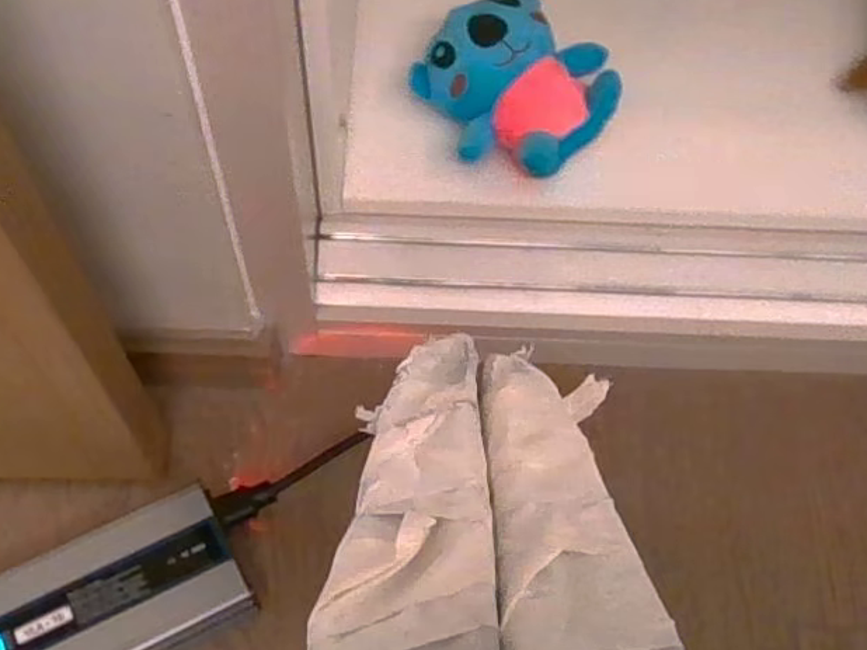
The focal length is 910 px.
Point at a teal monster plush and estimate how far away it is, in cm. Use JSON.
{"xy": [495, 76], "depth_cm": 76.7}
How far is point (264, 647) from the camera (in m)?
0.718
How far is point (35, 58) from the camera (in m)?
0.500
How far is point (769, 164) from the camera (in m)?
0.815
